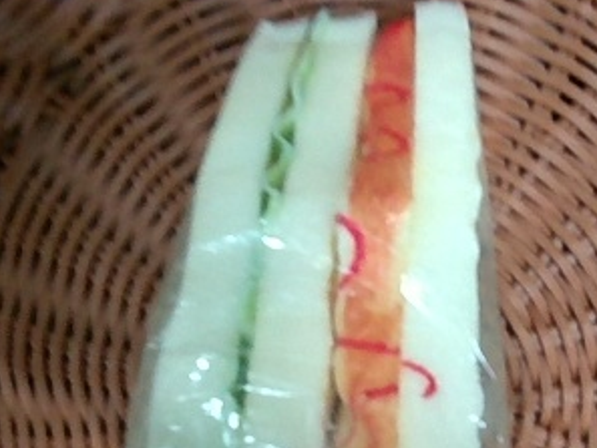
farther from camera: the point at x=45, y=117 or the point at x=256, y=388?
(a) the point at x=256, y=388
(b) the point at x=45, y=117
(b) the point at x=45, y=117
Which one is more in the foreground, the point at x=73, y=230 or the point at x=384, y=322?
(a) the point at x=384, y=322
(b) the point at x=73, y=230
(a) the point at x=384, y=322
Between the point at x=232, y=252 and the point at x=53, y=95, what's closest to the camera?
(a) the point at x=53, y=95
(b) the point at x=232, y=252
(b) the point at x=232, y=252
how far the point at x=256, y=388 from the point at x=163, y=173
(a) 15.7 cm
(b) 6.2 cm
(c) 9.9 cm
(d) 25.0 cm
(c) 9.9 cm
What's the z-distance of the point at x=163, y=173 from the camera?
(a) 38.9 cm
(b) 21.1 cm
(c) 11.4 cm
(b) 21.1 cm
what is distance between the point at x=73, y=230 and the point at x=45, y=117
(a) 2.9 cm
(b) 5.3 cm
(a) 2.9 cm
